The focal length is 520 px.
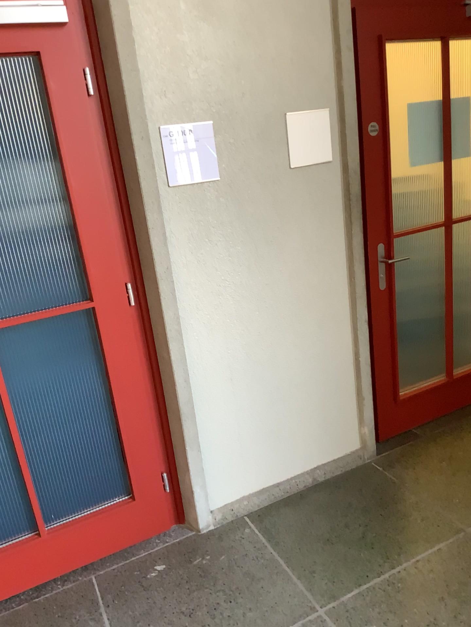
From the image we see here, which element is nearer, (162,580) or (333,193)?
(162,580)

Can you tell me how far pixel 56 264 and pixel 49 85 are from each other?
62cm

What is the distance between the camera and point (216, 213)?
2.08m

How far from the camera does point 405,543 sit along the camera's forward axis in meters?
2.09

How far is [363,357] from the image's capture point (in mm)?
2564

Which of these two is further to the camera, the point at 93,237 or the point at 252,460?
the point at 252,460

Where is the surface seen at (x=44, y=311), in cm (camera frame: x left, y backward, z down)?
(70, -192, 2)

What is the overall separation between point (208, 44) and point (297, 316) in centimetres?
116

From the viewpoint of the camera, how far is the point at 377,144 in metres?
2.45

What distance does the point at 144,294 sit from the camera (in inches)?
81.3

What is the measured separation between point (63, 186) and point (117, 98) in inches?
14.4

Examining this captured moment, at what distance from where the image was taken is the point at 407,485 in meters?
2.43

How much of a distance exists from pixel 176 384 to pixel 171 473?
0.46 m

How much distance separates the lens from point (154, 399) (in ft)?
7.29

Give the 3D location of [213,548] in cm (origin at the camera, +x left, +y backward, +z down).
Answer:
(9, -220, 102)

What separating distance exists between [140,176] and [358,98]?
109cm

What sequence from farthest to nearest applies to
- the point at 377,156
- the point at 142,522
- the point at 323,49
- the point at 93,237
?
the point at 377,156
the point at 142,522
the point at 323,49
the point at 93,237

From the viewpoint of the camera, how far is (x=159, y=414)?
2252 millimetres

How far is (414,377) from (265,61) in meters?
1.83

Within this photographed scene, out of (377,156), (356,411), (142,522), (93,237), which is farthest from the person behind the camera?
(356,411)

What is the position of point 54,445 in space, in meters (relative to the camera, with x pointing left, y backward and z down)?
(0.70, -2.02, 0.54)

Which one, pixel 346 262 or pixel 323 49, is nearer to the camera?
pixel 323 49

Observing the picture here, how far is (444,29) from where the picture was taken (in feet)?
7.97
